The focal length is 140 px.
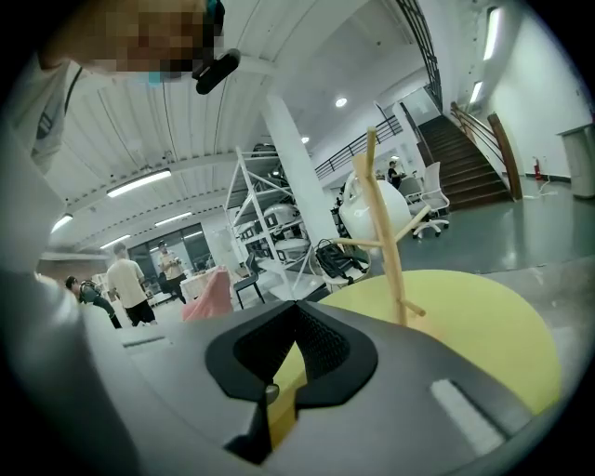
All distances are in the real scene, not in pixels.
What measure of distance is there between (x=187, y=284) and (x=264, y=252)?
4.452 feet

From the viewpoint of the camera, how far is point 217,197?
13.108 ft

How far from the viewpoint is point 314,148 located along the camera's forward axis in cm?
744.4

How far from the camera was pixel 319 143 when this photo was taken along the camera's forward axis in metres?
7.09

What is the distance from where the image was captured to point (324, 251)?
48.05 inches

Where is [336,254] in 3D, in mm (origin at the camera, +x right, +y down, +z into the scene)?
(343, 181, 1237)

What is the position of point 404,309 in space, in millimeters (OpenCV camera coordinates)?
(168, 118, 174)

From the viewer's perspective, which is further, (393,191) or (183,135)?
(183,135)

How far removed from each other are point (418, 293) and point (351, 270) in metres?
0.84

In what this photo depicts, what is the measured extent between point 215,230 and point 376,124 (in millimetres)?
7991

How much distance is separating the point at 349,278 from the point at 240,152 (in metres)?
1.56

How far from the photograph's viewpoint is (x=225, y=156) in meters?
2.42

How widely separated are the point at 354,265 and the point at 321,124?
718.9cm

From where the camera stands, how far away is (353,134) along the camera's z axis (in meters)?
5.50

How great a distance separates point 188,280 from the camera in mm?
1845

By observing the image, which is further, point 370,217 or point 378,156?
point 378,156

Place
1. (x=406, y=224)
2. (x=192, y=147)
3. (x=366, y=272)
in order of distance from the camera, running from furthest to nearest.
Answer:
(x=192, y=147)
(x=366, y=272)
(x=406, y=224)

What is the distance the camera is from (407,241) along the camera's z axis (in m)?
1.57

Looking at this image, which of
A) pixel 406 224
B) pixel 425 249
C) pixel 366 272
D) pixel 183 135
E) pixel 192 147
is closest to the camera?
pixel 406 224

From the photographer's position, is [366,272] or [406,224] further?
[366,272]

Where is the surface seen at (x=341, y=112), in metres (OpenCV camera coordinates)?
(1.980, -5.527, 5.068)

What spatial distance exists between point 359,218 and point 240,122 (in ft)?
8.52

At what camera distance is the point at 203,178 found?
296.4 centimetres
